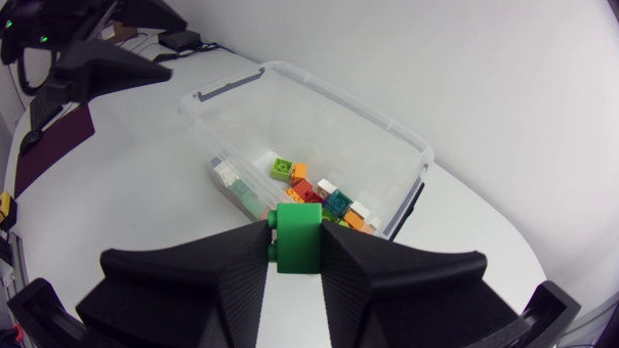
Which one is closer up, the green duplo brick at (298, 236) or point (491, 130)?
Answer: The green duplo brick at (298, 236), by the look of it.
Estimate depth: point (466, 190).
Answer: It's about 47.5 cm away.
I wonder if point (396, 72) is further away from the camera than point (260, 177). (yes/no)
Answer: yes
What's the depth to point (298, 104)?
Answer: Close to 35.7 cm.
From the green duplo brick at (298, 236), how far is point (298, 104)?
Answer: I'd say 29.5 cm.
